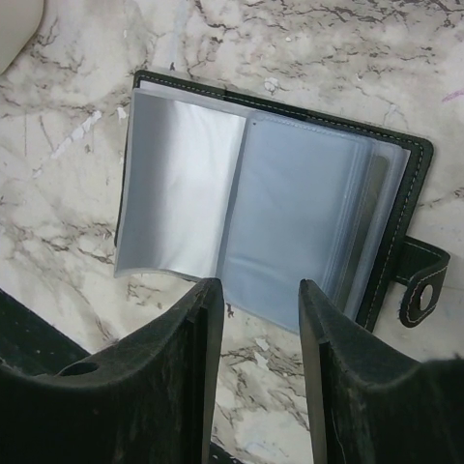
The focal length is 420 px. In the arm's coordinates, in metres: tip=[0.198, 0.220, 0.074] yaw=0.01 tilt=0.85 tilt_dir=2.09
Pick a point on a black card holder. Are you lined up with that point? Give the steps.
Black card holder: at (409, 261)
Where the gripper would land, going straight down: (311, 262)
Offset right in the image ≈ 0.040 m
Offset up in the image ≈ 0.002 m
Image right, in the arm's axes = (cos(yaw), sin(yaw)) = (cos(0.01), sin(0.01)) = (1.000, 0.010)
Image up, in the arm's axes = (-sin(yaw), cos(yaw)) = (-0.010, 1.000)
Move = offset right · image right + offset up · image up = 0.040 · (1.000, 0.010) + 0.002 · (-0.010, 1.000) = (0.040, 0.002) m
New position = tip + move = (0.198, 0.220) + (0.040, 0.002) = (0.238, 0.222) m
Distance to move = √(0.040² + 0.002²) = 0.040 m
Lined up (within 0.02 m)? 0.040 ≥ 0.02, so no
